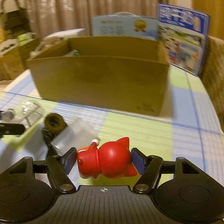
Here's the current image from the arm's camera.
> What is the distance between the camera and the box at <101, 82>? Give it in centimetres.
26.1 cm.
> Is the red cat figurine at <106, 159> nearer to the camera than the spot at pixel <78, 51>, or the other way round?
The red cat figurine at <106, 159> is closer.
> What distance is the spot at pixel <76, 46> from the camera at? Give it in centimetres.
Around 42.3 cm.
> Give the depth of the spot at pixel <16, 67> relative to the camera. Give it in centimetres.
Around 96.8 cm.
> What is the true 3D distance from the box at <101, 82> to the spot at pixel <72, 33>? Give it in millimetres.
approx 414 mm
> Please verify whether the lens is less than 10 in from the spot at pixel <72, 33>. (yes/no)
No
